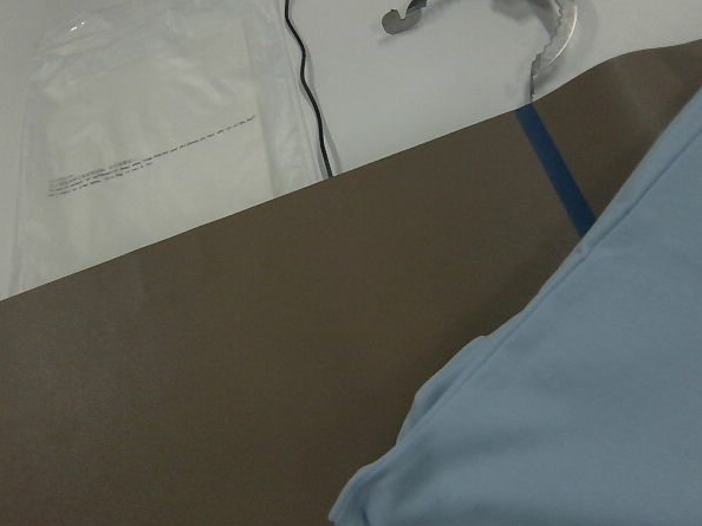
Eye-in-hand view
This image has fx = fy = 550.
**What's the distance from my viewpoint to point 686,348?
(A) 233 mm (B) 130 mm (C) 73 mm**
A

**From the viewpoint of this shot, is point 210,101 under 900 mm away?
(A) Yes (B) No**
A

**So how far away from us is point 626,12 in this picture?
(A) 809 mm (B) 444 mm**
B

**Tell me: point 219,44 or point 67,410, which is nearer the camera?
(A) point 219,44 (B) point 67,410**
B

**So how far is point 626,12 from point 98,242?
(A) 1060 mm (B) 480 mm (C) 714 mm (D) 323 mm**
B

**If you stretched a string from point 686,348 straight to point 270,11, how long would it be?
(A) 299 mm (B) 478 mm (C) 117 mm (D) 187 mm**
B

